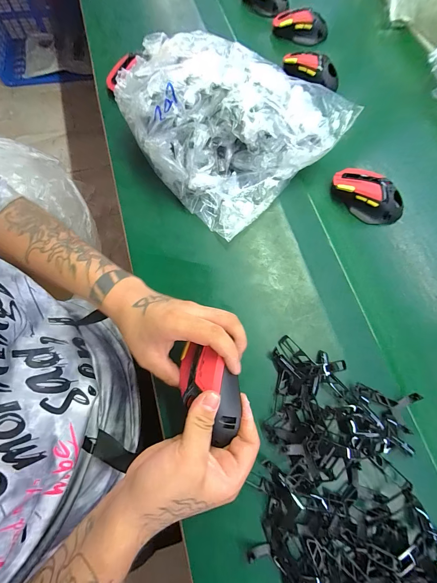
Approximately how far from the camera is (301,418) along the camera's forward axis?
1.071 ft

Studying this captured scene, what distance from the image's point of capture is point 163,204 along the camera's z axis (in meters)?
0.43

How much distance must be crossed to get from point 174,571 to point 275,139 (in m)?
1.17

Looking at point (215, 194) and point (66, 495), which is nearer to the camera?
point (66, 495)

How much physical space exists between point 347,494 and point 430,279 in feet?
1.02

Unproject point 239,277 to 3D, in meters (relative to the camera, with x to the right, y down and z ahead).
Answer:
(0.031, -0.020, 0.391)

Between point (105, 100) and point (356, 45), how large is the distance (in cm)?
61.7

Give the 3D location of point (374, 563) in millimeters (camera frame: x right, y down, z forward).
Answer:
(159, 276, 273)

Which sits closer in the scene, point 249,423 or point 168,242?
point 249,423

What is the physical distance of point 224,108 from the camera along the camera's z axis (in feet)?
1.25

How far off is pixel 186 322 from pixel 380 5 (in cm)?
83.5

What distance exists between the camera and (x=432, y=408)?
0.34 m

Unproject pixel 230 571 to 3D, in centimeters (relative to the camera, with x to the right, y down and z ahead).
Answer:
(1.3, 30.3, 29.1)

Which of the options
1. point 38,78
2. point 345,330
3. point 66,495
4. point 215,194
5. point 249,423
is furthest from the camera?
point 38,78

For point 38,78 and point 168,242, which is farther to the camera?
point 38,78

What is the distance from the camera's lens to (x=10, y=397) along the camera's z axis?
0.825 ft

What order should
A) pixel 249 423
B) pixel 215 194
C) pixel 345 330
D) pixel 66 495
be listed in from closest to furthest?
pixel 249 423 → pixel 66 495 → pixel 345 330 → pixel 215 194

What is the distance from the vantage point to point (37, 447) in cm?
24.6

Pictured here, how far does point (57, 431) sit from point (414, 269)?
0.50m

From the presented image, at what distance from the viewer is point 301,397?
1.101 feet

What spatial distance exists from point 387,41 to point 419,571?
3.045 feet

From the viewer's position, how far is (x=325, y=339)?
35.9 cm

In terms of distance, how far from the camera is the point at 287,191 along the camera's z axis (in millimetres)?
435
